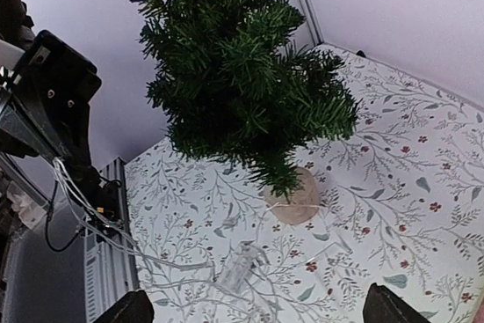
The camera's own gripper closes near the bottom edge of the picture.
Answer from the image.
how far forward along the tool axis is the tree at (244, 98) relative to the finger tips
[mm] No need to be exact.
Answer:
About 204 mm.
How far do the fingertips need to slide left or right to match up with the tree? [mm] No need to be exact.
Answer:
8 mm to the left.
